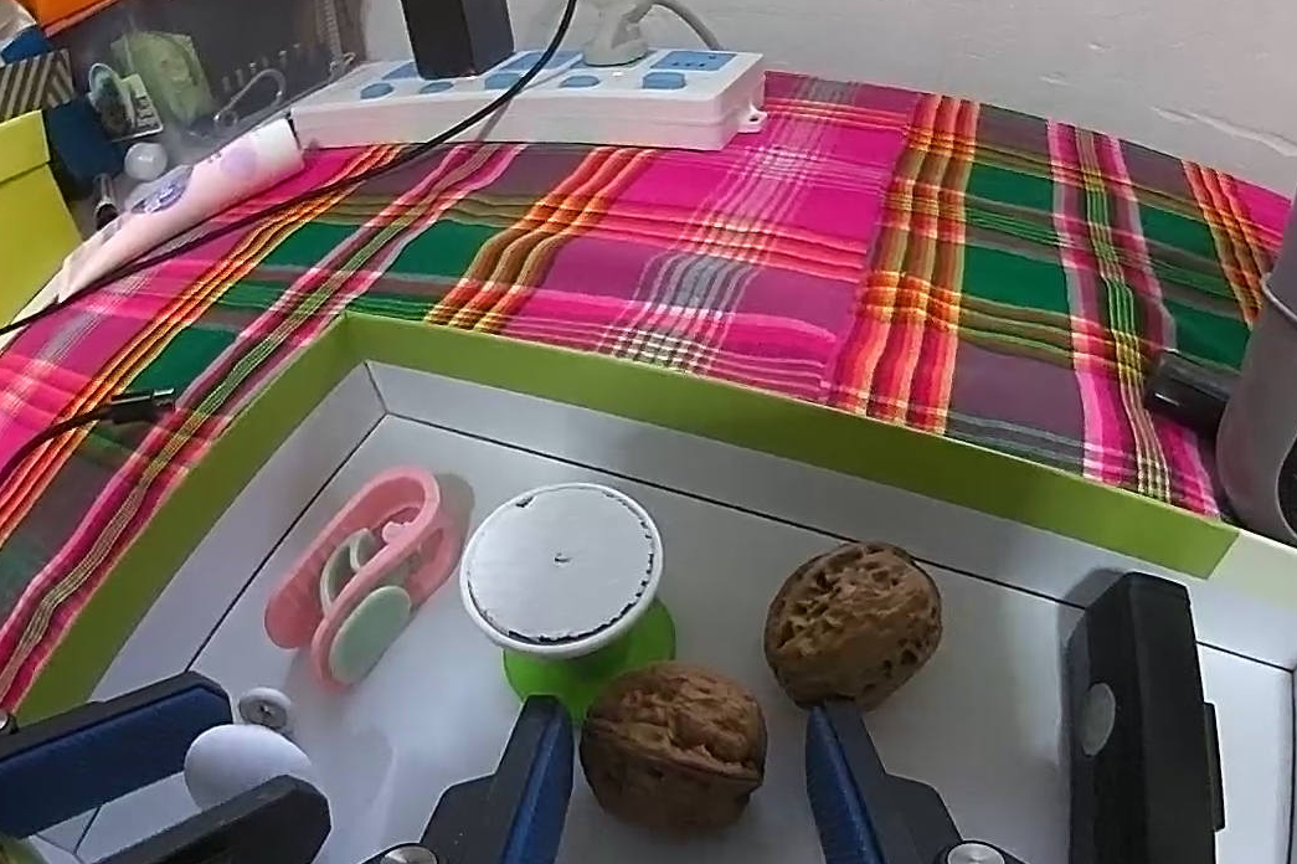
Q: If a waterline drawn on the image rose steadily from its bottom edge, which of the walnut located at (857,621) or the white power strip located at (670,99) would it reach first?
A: the walnut
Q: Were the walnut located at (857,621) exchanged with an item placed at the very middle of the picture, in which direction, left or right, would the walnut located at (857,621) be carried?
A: left
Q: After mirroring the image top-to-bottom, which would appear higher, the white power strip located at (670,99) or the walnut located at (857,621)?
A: the walnut
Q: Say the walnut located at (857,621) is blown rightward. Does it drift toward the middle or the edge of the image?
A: the edge
